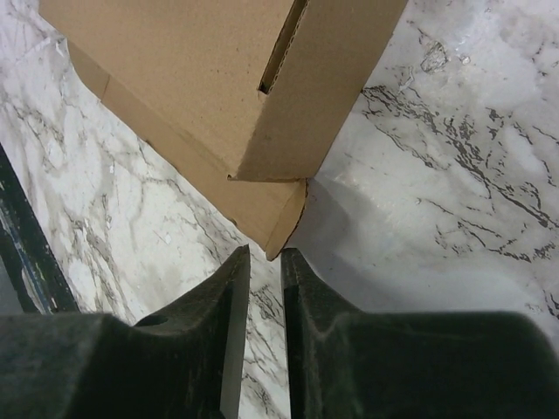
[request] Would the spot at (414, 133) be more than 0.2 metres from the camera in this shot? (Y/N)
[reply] N
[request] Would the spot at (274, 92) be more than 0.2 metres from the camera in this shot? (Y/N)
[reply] N
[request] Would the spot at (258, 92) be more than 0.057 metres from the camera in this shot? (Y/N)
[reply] Y
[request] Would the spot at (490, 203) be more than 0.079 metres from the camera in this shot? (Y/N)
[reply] Y
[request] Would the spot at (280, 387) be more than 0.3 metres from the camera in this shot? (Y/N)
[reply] N
